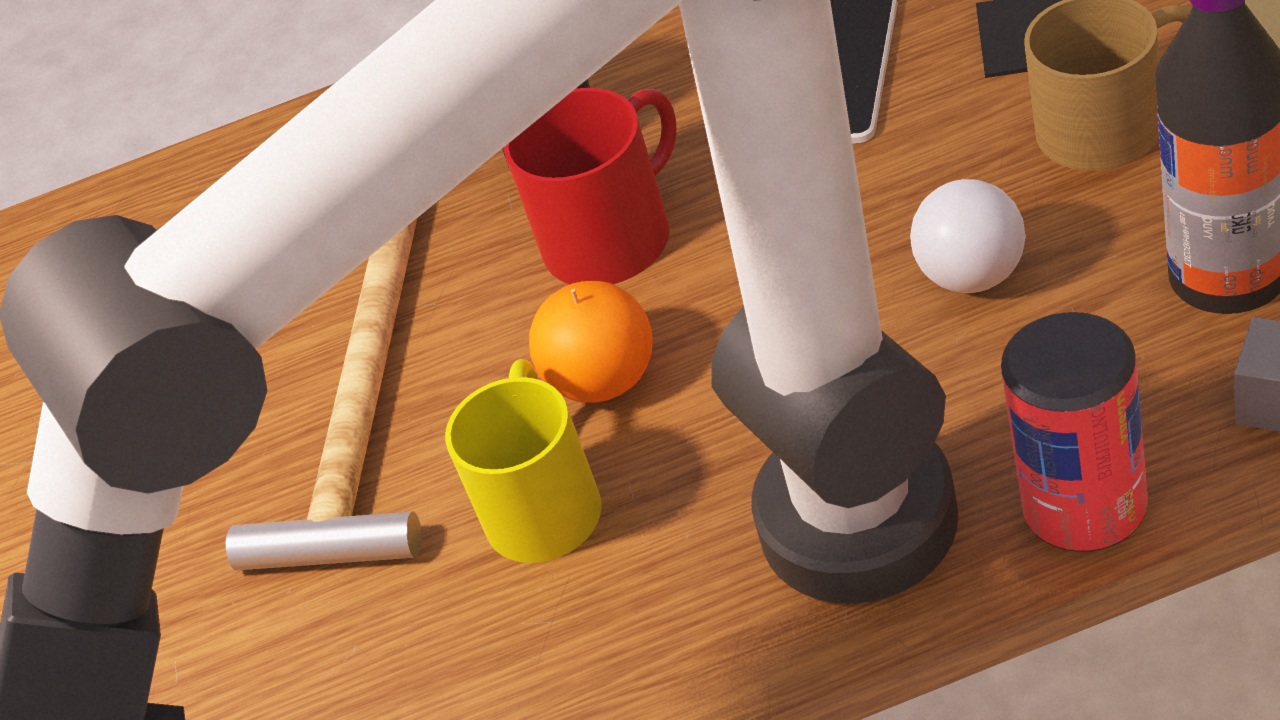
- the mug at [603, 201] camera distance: 130.6 centimetres.
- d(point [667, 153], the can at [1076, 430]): 41.5 centimetres.
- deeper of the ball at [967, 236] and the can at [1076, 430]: The ball.
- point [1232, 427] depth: 117.0 centimetres.
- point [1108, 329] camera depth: 107.4 centimetres.
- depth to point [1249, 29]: 110.5 centimetres.
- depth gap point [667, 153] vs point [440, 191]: 49.5 centimetres.
